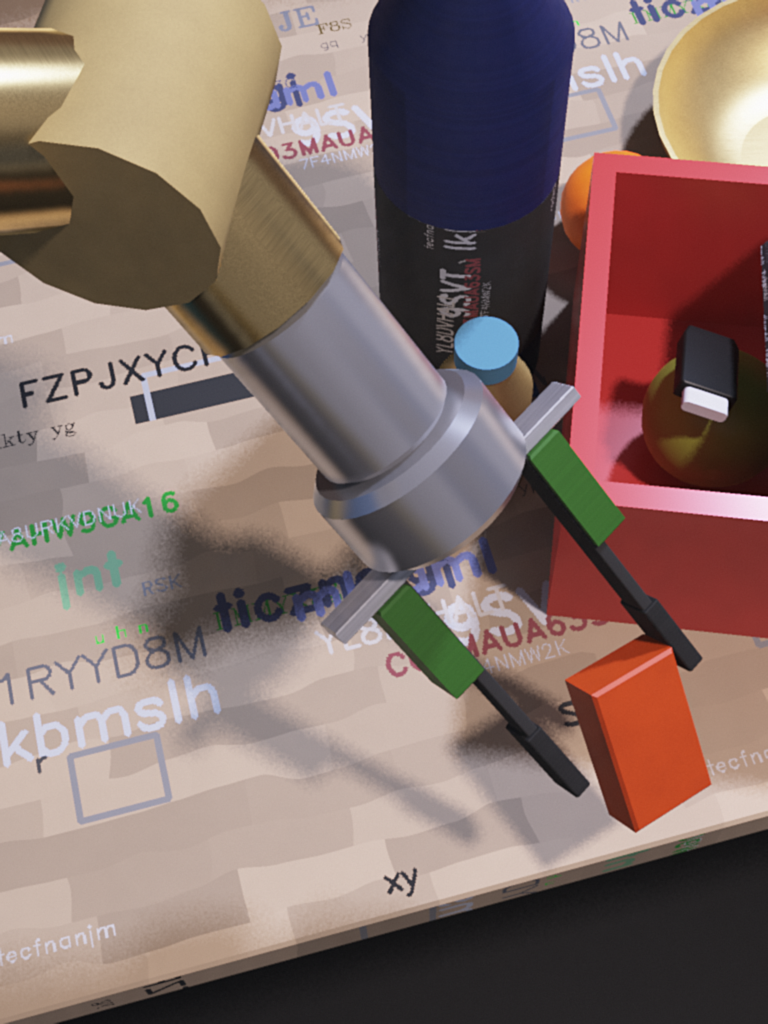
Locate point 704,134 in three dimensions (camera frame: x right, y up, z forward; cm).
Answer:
(19.2, 22.6, 89.0)

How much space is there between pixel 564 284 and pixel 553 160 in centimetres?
19.0

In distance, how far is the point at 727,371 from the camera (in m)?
0.71

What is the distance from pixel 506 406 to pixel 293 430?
0.23m

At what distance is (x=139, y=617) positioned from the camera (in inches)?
29.88

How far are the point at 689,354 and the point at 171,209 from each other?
1.165 feet

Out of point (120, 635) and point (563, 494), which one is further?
point (120, 635)

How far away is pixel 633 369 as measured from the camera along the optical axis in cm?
82.0

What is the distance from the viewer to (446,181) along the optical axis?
0.65m

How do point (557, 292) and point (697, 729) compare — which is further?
point (557, 292)

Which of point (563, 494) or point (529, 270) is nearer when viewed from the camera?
point (563, 494)

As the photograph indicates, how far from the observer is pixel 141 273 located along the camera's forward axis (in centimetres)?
45.6

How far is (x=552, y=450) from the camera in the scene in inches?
21.32

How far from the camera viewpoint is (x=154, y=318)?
2.783 ft

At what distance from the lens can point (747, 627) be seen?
73.6 centimetres

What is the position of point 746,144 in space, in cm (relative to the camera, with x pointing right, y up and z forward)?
(21.8, 22.1, 89.3)

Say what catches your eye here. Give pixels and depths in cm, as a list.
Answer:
- plug (706,373): 70.9 cm

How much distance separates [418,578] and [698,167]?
24.9 cm
